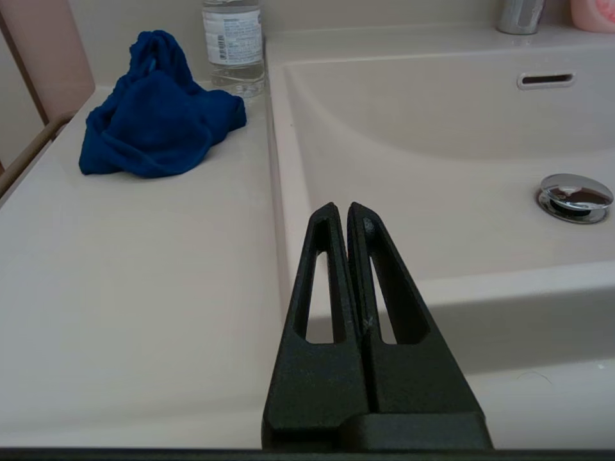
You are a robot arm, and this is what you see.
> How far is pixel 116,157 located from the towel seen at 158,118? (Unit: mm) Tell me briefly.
49 mm or so.
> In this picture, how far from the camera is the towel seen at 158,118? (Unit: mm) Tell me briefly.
Close to 362 mm.
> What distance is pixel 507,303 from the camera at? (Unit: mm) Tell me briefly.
The depth is 185 mm.
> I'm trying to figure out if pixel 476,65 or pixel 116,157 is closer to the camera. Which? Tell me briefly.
Pixel 116,157 is in front.
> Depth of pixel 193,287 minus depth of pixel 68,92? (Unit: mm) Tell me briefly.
-295 mm, approximately.
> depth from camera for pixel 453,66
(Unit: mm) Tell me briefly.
Depth: 454 mm.
